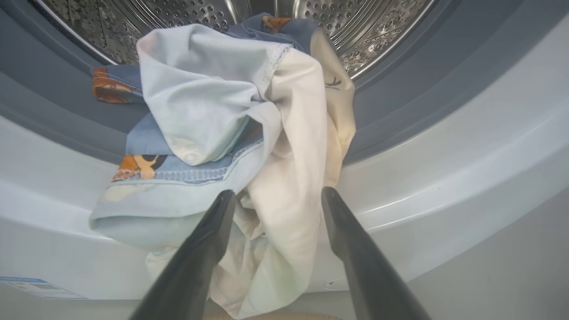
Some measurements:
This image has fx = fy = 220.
### Is the camera more than 60cm away from the drum at <378, 22>?
No

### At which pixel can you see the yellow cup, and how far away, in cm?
I can't spot any yellow cup.

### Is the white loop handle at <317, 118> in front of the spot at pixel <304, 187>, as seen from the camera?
I can't see the white loop handle here.

